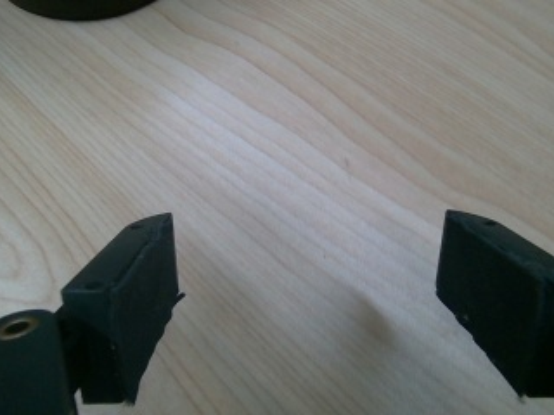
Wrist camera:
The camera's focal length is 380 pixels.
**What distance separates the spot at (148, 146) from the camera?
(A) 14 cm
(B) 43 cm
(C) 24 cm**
A

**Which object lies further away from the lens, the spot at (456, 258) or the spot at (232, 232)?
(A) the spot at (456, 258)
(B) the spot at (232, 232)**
B

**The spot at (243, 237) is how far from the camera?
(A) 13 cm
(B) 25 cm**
A

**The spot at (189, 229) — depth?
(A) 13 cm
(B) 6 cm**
A

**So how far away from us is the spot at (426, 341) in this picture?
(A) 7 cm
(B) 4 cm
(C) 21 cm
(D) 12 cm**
D

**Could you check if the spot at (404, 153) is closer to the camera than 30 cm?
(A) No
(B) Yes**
B

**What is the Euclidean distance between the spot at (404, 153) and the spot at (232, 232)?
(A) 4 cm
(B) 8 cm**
B

